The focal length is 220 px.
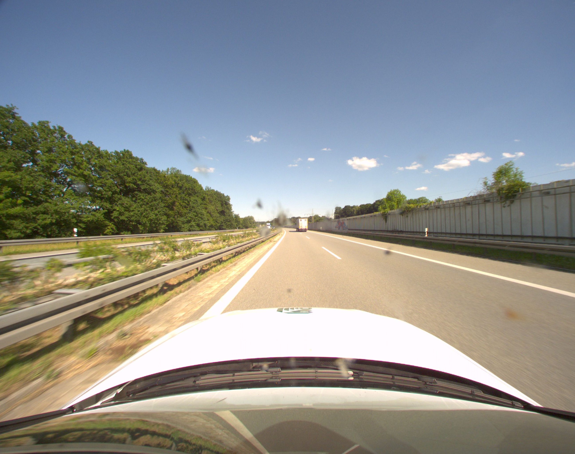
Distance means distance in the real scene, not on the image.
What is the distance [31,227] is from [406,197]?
51310 millimetres

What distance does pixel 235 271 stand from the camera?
769 cm

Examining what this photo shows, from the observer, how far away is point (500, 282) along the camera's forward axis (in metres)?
5.45

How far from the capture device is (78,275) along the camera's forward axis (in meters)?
3.17

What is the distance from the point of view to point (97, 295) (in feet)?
9.55

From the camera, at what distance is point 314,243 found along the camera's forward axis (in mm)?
19162

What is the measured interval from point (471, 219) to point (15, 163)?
52.3m

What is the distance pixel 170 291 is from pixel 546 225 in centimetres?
1432

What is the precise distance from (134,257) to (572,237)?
14.7 meters

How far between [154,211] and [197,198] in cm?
3304

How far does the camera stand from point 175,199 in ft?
206

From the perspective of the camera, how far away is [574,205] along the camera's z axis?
8.22 m

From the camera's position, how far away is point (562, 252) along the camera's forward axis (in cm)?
699

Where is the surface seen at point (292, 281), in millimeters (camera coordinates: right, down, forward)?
(34, 1530, 6015)

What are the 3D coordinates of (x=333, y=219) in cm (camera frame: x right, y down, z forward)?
(1065, -148, 5462)

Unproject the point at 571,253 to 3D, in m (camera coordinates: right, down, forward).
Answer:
(8.82, 0.85, 6.78)

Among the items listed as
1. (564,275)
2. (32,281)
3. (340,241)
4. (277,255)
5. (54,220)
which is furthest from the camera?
(54,220)

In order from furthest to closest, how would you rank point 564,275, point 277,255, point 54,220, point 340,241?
point 54,220 > point 340,241 > point 277,255 > point 564,275

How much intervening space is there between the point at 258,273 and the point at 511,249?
11856 millimetres

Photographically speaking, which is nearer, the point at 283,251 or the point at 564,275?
the point at 564,275

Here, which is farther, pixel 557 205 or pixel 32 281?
pixel 557 205

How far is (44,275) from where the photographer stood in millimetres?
3151
